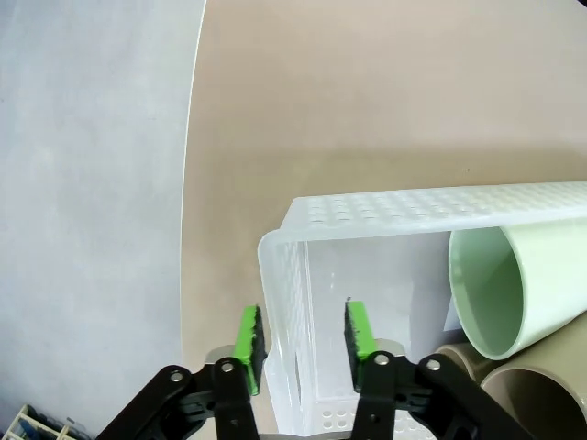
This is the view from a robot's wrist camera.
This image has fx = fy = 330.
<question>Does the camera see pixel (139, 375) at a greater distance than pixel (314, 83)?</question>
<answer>yes</answer>
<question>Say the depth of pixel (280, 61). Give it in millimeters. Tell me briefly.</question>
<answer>Depth: 167 millimetres.</answer>
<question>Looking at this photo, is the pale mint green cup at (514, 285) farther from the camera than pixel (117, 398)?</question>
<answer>no</answer>
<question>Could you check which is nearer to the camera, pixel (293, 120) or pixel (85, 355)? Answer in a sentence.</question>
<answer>Pixel (293, 120) is nearer.</answer>
